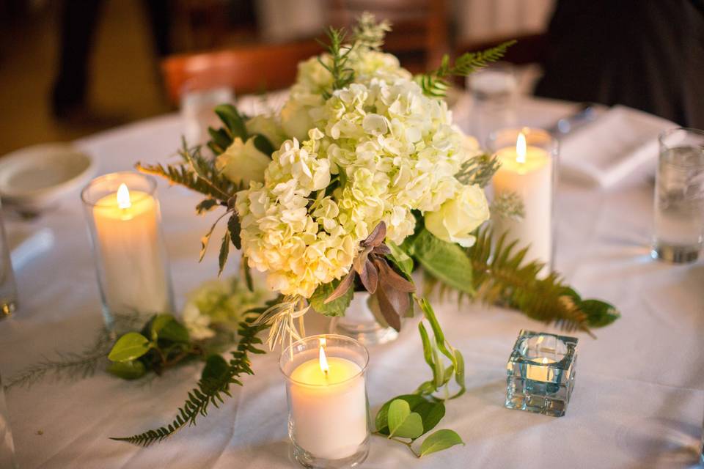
Input: Is the white pillar candle at pixel 532,193 out past 3 metres from the camera?
Output: No
Input: Measure how far the clear glass votive holder at pixel 127,245 and the white pillar candle at pixel 532,193 are from each other. No need to be exact.
Output: The 3D distance between the clear glass votive holder at pixel 127,245 and the white pillar candle at pixel 532,193 comes to 0.42 metres.
Input: Give me the range from the camera to the folded napkin. No need to be exact.
Output: The folded napkin has a depth from the camera of 1.52 metres.
